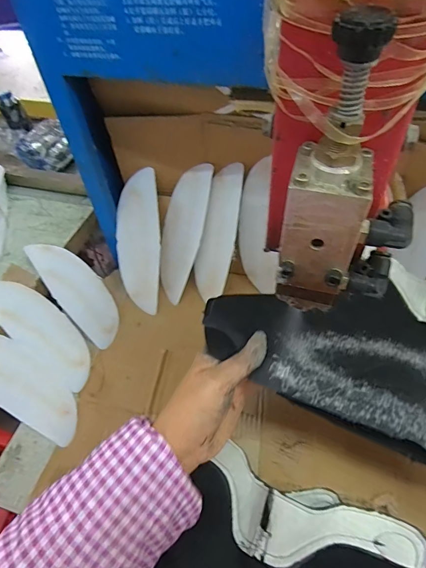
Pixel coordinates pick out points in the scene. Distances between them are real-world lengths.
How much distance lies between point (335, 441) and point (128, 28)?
19.47 inches

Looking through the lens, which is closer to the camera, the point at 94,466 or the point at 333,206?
the point at 333,206

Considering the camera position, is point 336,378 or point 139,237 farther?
point 139,237

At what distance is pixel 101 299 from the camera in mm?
595

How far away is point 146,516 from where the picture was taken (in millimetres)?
275

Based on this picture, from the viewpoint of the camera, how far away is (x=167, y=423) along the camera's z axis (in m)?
0.298

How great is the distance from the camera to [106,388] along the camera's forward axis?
51.1cm

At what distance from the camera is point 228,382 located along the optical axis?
0.298 m

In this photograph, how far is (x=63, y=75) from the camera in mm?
402

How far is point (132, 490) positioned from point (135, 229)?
0.380m

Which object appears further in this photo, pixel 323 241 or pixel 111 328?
pixel 111 328

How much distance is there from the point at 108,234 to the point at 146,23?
0.313 meters

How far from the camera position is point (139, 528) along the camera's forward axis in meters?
0.273

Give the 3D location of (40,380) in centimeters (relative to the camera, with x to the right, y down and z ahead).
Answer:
(-23.7, 13.3, 50.9)

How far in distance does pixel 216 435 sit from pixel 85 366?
28.6 centimetres

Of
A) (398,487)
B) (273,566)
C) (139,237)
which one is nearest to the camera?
(273,566)

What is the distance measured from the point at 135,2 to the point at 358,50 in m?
0.295

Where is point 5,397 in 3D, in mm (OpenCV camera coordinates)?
(-272, 148, 486)

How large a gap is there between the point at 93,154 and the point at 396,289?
0.412 meters

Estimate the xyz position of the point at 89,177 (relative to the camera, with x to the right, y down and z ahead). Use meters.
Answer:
(-0.173, -0.150, 0.512)

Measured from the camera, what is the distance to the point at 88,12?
1.129ft

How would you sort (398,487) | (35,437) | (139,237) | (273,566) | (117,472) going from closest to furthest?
1. (117,472)
2. (273,566)
3. (398,487)
4. (35,437)
5. (139,237)

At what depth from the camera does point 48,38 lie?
0.376 meters
